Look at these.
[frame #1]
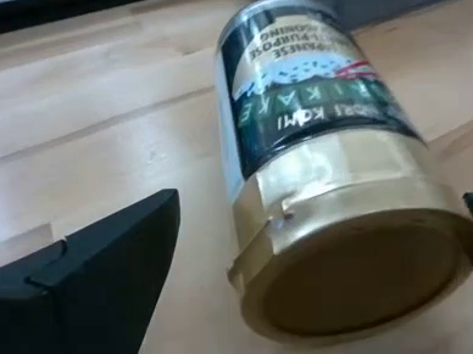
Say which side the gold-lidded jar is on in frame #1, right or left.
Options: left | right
right
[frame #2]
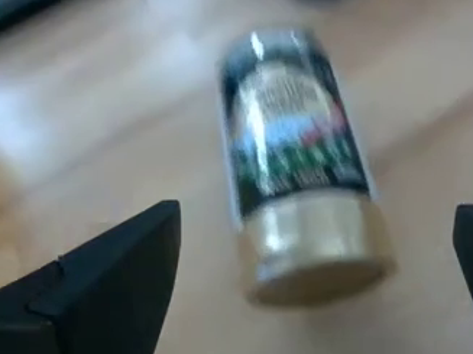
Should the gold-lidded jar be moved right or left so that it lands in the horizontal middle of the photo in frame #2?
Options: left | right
left
